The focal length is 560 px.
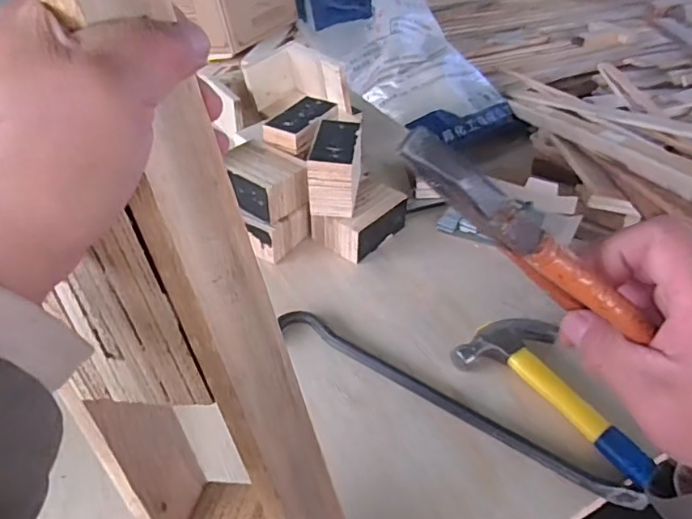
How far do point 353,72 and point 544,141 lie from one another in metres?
0.589

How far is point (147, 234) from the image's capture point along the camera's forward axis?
23.7cm

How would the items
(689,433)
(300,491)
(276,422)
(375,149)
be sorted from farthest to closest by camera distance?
(375,149) > (300,491) > (276,422) > (689,433)

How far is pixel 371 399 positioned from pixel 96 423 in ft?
1.143

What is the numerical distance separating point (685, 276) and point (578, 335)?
0.223ft

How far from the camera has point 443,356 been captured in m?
0.676

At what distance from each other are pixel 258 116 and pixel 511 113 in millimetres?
857

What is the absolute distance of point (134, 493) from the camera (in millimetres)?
368

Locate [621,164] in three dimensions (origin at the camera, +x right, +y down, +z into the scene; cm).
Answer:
(54.7, -18.9, 109.3)

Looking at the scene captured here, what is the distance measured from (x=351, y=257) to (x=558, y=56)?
6.305ft

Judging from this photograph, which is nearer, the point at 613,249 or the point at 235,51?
the point at 613,249

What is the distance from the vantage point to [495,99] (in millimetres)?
1631

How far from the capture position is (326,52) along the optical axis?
170.4 cm

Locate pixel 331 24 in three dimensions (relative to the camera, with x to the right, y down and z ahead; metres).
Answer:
(-0.049, -0.785, 1.825)

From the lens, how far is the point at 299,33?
5.848 ft

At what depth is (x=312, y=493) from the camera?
374 millimetres

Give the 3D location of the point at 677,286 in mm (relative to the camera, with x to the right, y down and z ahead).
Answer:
(147, 12, 247)

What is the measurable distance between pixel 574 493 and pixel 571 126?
0.978 meters

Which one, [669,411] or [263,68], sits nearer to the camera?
[669,411]

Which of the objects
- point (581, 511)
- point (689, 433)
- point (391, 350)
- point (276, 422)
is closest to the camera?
point (689, 433)

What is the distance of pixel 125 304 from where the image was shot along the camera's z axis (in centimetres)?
26.5

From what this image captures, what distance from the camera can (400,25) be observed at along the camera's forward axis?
1.603m
